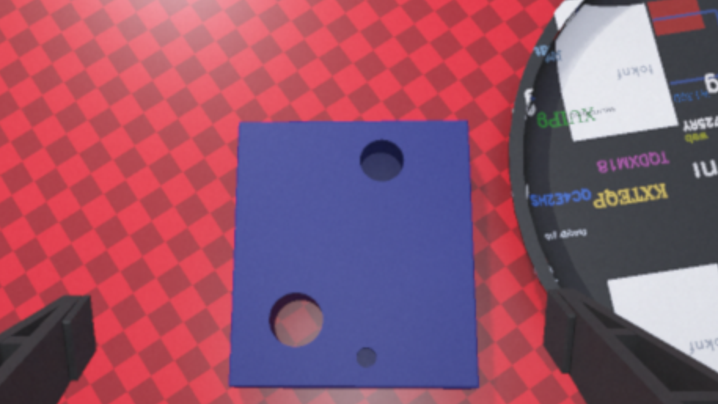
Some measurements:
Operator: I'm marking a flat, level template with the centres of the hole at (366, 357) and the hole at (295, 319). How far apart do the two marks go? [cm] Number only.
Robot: 2
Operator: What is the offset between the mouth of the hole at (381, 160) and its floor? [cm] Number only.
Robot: 1
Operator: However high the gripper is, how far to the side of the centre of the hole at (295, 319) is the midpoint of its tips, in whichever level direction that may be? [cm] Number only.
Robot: 1
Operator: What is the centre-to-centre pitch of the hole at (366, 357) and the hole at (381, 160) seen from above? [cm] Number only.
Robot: 6
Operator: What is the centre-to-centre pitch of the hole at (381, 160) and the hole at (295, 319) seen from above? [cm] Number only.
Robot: 5
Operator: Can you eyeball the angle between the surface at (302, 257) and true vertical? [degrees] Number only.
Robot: 90
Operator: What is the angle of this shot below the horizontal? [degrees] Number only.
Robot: 74
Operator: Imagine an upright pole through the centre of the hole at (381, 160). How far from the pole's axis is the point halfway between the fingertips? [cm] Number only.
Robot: 5
